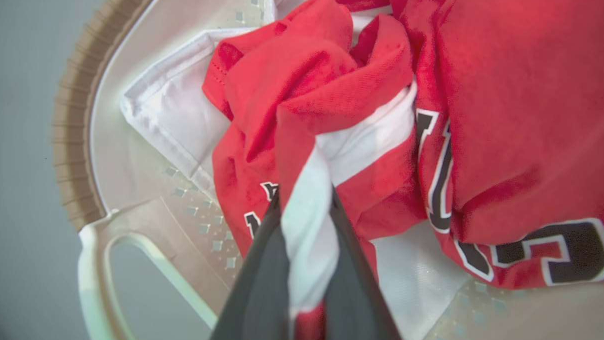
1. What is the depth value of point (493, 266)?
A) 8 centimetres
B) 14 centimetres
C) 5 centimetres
B
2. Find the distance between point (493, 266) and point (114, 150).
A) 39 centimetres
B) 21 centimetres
B
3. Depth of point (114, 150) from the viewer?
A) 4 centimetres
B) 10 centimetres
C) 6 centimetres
B
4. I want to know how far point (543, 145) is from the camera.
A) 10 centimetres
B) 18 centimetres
A
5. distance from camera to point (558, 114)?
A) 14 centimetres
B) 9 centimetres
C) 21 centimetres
B
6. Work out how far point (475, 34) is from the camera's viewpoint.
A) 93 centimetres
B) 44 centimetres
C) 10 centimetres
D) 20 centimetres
C
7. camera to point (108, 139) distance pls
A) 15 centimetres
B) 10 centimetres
B
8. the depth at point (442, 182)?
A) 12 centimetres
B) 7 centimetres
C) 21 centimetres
A
